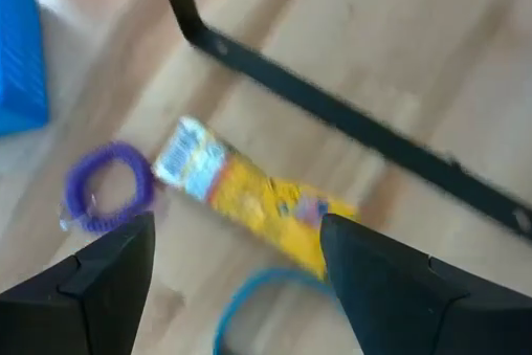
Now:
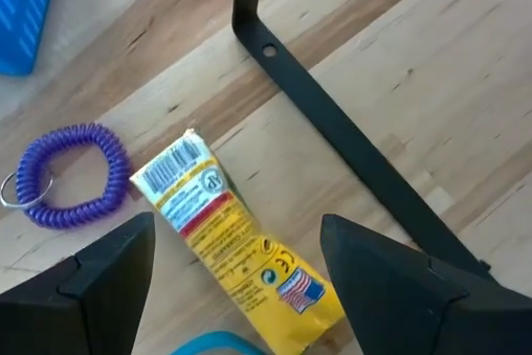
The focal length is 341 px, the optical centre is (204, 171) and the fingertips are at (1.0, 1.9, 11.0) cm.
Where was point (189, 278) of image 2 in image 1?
[225, 236]
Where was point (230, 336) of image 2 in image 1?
[275, 272]
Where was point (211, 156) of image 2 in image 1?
[207, 132]
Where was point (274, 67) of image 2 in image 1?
[231, 58]
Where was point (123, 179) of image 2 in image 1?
[147, 178]
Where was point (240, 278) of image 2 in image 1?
[263, 219]
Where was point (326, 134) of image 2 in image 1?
[293, 94]
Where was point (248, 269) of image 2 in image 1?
[267, 211]
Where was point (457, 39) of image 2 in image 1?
out of view
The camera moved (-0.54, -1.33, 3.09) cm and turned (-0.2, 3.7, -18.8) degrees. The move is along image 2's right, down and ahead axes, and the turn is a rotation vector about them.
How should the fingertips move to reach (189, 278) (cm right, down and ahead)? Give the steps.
In image 1: (225, 236)
Lens distortion: small
Corrected for the turn = (225, 236) rotated by (0.2, -3.7, 18.8) degrees = (181, 235)
Disparity in y = 235 − 278 = -43 px
Pixels from centre = 235 − 171 = 64 px
Depth = (focal length × move down − pixels from centre × move ahead) / disparity = (341 × (-1.33) − 64 × 3.09) / (-43) = (-453.53 − 197.76) / (-43) = -651.29 / (-43) = 15.1 cm
Right of the camera = (x − centre x) × depth / focal length = (189 − 204) × 15.1 / 341 = -0.7 cm
Down from the camera = (y − centre y) × depth / focal length = (278 − 171) × 15.1 / 341 = 4.7 cm
Offset = (right, down, depth) − fingertips = (-0.7, 4.7, 15.1) − (1.0, 1.9, 11.0) = (-1.7, 2.8, 4.1) cm
Is that point where the fingertips would close? no
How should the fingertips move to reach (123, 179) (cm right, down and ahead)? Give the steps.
In image 1: (147, 178)
Lens distortion: small
Corrected for the turn = (147, 178) rotated by (0.2, -3.7, 18.8) degrees = (125, 154)
Disparity in y = 154 − 179 = -25 px
Pixels from centre = 154 − 171 = -17 px
Depth = (focal length × move down − pixels from centre × move ahead) / disparity = (341 × (-1.33) − (-17) × 3.09) / (-25) = (-453.53 − (-52.53)) / (-25) = -401 / (-25) = 16.0 cm
Right of the camera = (x − centre x) × depth / focal length = (123 − 204) × 16.0 / 341 = -3.8 cm
Down from the camera = (y − centre y) × depth / focal length = (179 − 171) × 16.0 / 341 = 0.4 cm
Offset = (right, down, depth) − fingertips = (-3.8, 0.4, 16.0) − (1.0, 1.9, 11.0) = (-4.8, -1.5, 5.0) cm
Is that point where the fingertips would close? no
